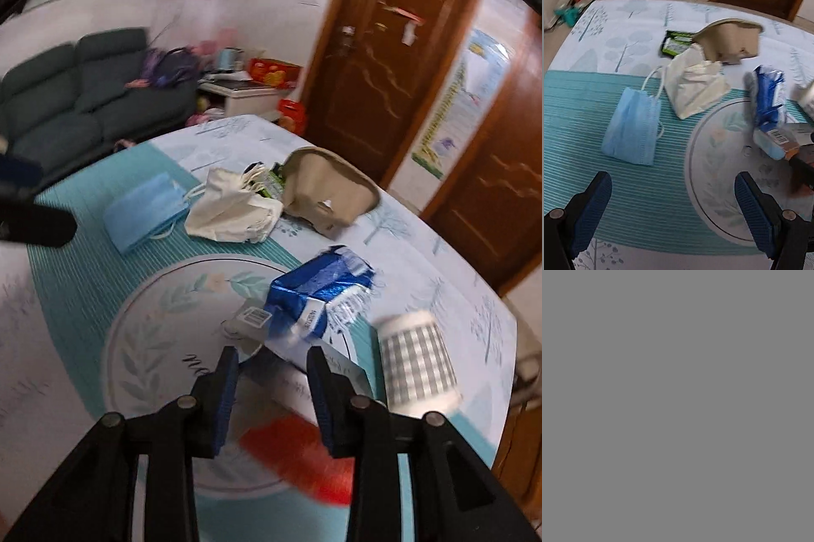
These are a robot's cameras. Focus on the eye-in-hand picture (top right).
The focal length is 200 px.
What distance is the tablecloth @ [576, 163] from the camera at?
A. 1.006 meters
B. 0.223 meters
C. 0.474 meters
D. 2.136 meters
B

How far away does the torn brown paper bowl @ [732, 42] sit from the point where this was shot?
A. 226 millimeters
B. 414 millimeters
A

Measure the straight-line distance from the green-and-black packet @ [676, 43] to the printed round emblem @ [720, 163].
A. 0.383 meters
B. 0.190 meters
B

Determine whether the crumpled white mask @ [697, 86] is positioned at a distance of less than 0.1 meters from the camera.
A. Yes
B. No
B

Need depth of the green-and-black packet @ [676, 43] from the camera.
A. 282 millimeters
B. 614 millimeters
A

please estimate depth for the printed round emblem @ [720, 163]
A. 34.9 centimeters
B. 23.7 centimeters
B

